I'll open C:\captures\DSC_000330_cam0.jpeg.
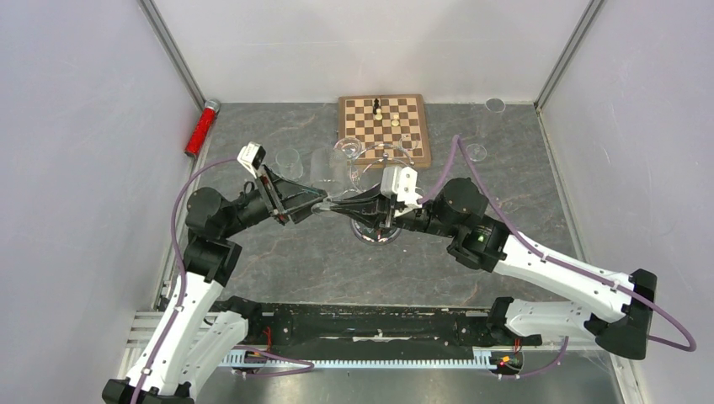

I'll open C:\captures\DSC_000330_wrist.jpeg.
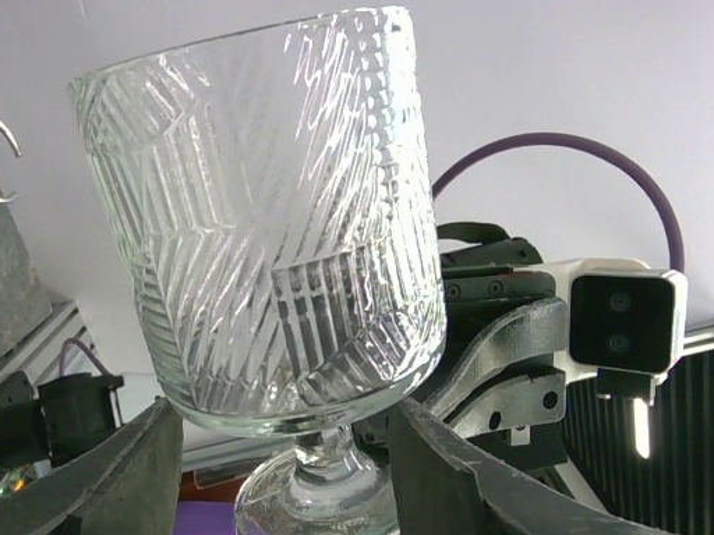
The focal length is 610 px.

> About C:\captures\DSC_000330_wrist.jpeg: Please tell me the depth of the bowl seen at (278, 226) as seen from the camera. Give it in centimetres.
approximately 10.1 centimeters
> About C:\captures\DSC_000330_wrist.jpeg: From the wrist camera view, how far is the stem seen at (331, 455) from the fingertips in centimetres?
approximately 2.0 centimeters
